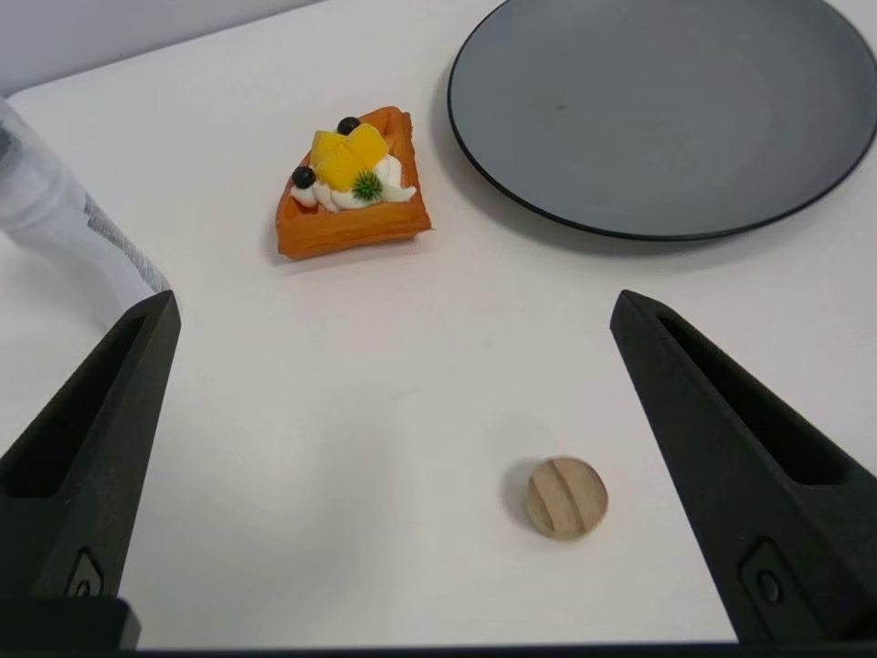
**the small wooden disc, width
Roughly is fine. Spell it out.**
three centimetres

